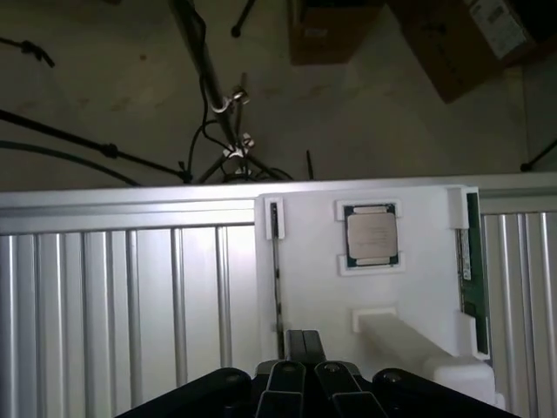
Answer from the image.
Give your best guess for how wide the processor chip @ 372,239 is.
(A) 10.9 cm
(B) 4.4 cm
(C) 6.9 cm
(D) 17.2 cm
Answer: (B) 4.4 cm
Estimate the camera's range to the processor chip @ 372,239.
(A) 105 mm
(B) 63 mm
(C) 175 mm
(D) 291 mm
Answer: (D) 291 mm
